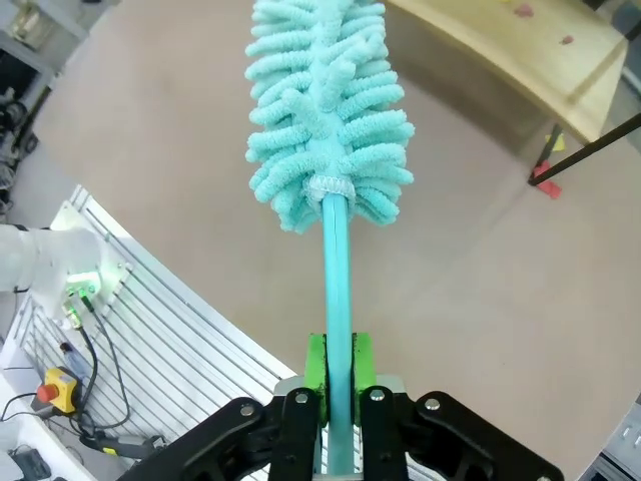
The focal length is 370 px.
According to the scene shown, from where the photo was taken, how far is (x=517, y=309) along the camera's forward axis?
396 mm

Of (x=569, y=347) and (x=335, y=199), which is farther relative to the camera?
(x=569, y=347)

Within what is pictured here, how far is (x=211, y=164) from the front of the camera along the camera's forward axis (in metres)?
0.50

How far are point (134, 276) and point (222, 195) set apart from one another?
0.30 m

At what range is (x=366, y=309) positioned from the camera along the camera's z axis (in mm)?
442

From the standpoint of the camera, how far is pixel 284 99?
0.435ft

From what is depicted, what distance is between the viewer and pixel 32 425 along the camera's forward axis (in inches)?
23.88

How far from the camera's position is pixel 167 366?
25.10 inches

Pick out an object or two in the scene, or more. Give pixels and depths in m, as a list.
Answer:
- thin handle (337, 270): 0.128 m

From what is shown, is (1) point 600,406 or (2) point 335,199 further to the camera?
(1) point 600,406

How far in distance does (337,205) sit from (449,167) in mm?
345

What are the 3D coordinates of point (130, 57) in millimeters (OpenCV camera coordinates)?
(-331, -356, 555)

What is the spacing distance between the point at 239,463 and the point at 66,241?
2.288 ft

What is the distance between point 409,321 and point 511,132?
0.902 feet

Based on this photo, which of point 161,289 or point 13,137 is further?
point 13,137

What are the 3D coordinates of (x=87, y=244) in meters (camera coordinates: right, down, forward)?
(-0.448, -0.013, 0.645)

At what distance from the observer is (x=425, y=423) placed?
0.09 meters

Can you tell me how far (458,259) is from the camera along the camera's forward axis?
417 mm
